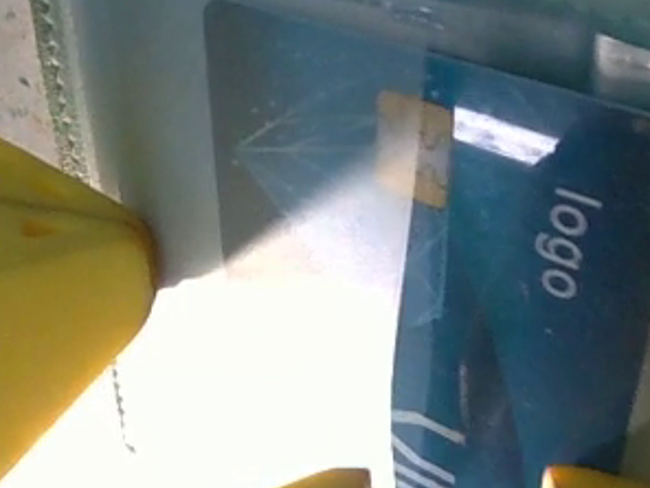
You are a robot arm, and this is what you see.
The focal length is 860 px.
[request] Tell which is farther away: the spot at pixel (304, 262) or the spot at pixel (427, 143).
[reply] The spot at pixel (304, 262).
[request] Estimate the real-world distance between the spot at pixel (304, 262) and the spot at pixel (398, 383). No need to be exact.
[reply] About 2 centimetres.
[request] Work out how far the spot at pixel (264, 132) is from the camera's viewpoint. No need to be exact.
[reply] About 10 centimetres.
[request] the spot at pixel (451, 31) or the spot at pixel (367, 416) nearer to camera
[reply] The spot at pixel (451, 31).
